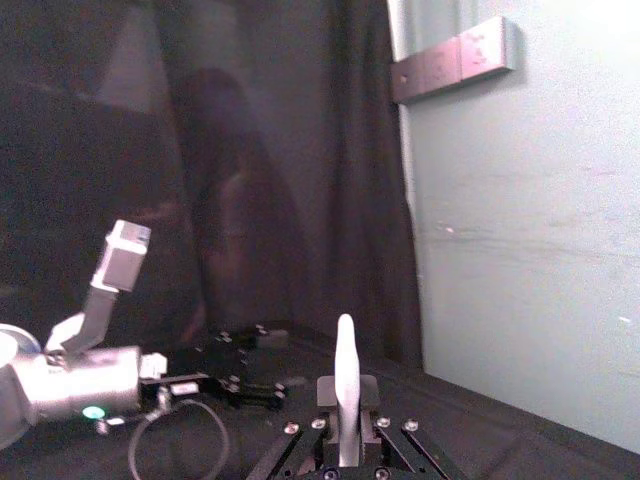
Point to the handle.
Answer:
[347,384]

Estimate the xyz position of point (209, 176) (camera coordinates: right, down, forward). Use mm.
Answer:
(-228, -134, 816)

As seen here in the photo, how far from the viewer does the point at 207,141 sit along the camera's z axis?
804mm

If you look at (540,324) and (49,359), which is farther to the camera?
(540,324)

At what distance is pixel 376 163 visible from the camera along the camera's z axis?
919mm

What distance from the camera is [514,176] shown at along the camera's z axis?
29.36 inches

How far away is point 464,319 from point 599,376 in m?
0.265

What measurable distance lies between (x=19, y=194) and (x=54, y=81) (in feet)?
0.669

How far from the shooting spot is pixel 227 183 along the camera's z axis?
32.91 inches

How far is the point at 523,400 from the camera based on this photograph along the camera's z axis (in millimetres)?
790

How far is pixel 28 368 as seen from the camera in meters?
0.326

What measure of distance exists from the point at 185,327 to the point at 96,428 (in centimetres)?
32.5

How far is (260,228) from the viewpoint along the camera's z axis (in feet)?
2.896

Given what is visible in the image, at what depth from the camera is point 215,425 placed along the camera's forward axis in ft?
1.616

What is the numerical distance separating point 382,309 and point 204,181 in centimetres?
50.4

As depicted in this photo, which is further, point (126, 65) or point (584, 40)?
point (126, 65)

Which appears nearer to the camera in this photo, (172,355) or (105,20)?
(172,355)

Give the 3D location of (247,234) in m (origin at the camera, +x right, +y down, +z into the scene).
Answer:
(-0.159, -0.014, 0.873)
